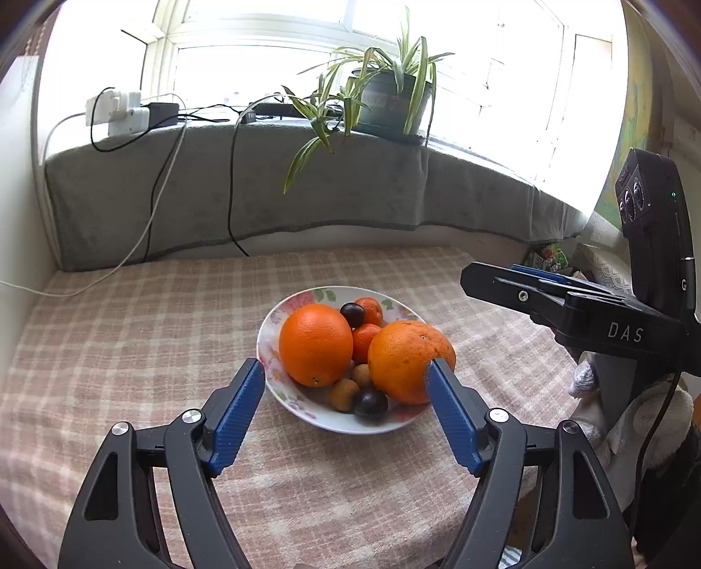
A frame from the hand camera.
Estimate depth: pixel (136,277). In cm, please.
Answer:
30.0 centimeters
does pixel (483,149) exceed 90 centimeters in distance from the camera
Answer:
yes
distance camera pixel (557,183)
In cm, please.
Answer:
148.3 centimeters
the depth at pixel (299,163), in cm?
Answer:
25.4 centimeters
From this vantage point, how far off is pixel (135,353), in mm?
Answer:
215 millimeters
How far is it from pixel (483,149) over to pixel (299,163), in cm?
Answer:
150.3 centimeters
